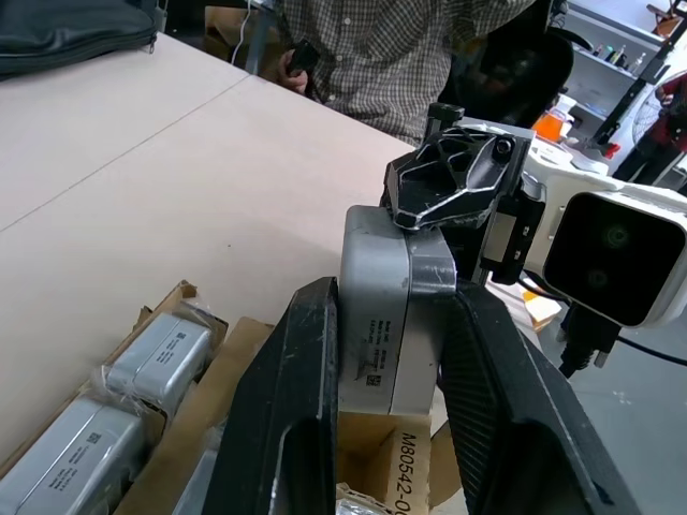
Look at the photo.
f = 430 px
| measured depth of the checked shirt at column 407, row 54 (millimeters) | 1101 |
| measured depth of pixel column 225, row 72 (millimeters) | 622 |
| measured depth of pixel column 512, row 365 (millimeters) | 64 |
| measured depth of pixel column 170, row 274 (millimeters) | 267 |
